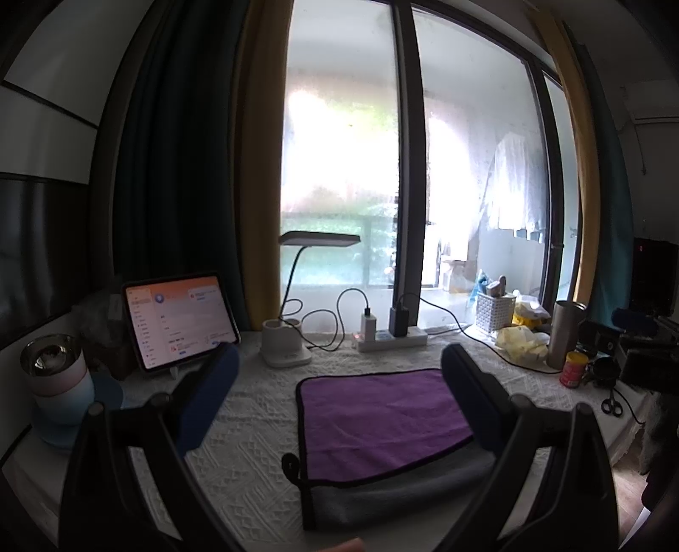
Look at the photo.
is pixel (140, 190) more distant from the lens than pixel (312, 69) No
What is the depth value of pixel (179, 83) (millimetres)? 414
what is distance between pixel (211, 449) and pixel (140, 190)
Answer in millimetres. 569
